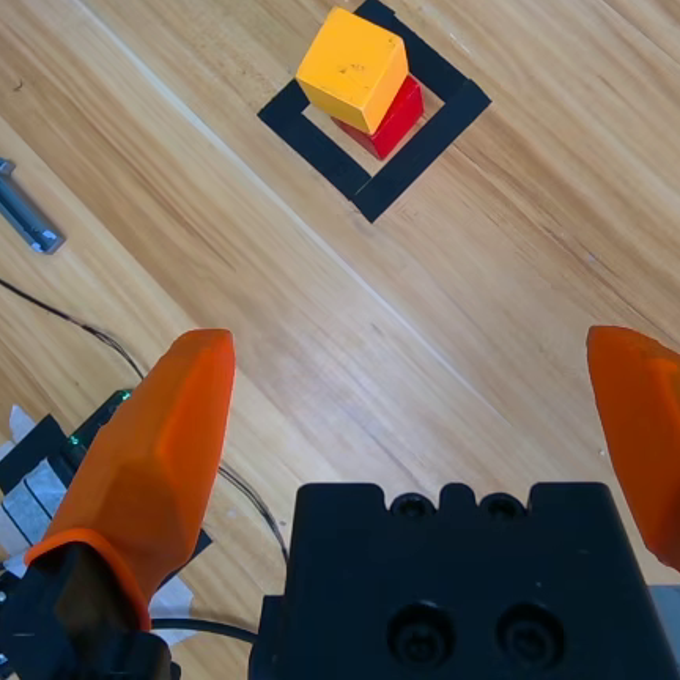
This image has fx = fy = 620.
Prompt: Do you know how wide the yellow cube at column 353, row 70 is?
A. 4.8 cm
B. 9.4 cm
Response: A. 4.8 cm

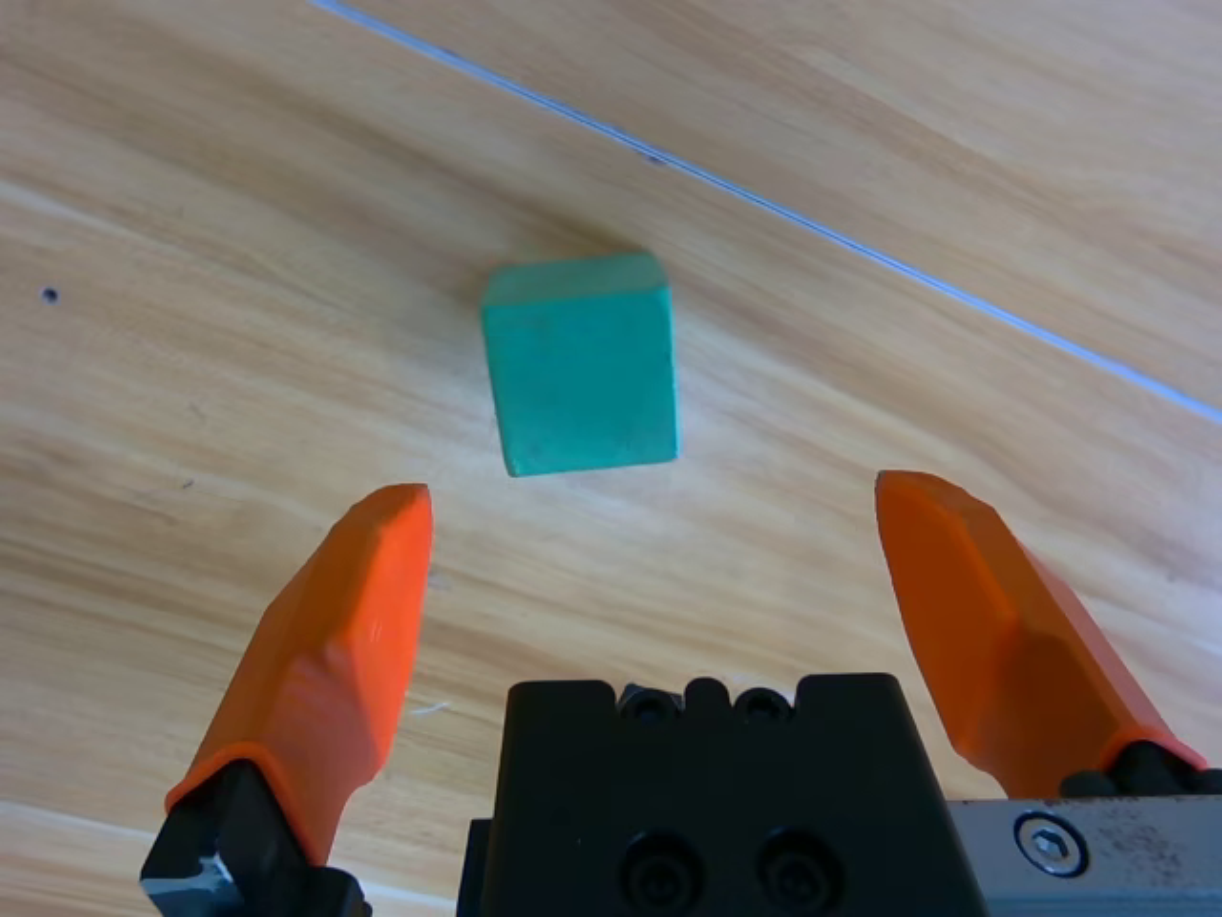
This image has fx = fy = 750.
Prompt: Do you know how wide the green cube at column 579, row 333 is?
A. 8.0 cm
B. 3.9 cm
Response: B. 3.9 cm

